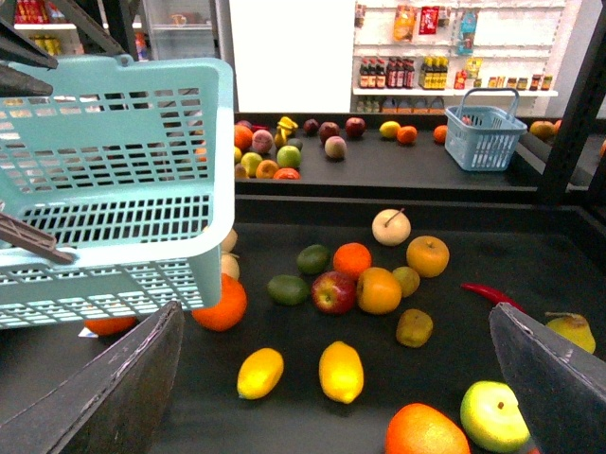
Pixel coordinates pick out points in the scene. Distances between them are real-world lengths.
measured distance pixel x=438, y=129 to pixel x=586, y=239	82.8cm
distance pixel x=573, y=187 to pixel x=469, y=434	81.1cm
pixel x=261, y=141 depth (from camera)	141.1cm
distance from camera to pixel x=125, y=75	43.9cm
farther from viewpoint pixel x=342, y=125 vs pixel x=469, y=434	pixel x=342, y=125
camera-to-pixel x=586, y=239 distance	85.7cm
